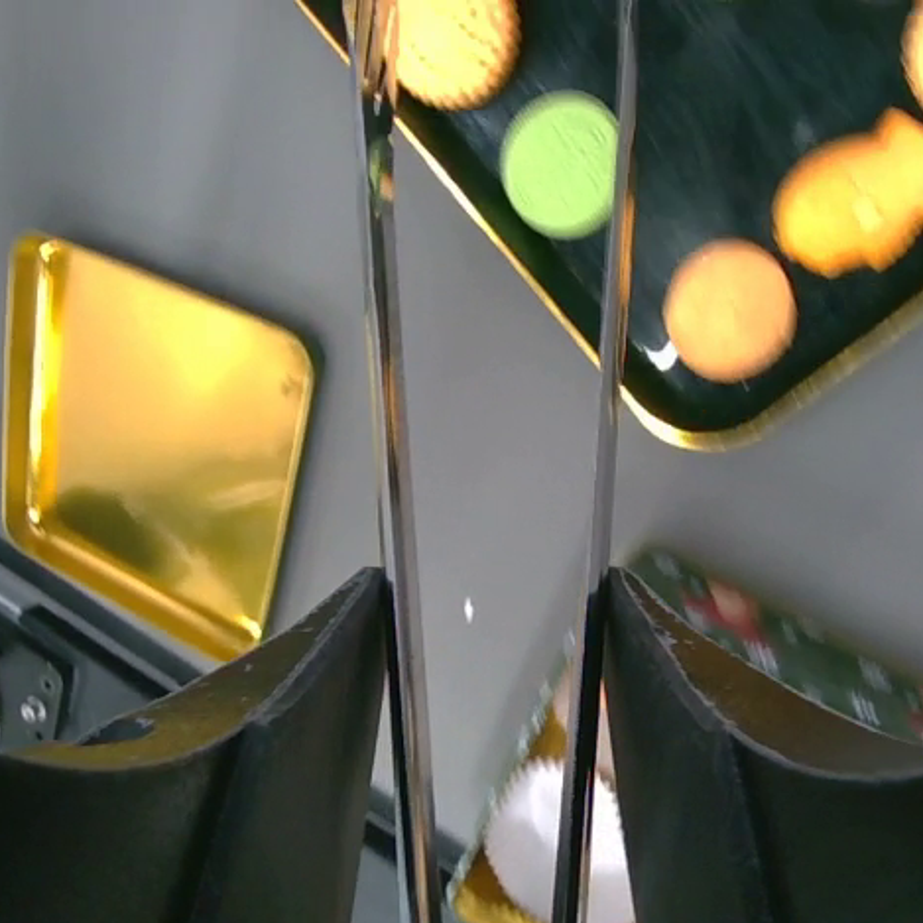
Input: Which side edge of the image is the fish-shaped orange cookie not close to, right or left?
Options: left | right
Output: left
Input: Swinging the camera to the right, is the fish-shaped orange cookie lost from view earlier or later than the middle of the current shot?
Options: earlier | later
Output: later
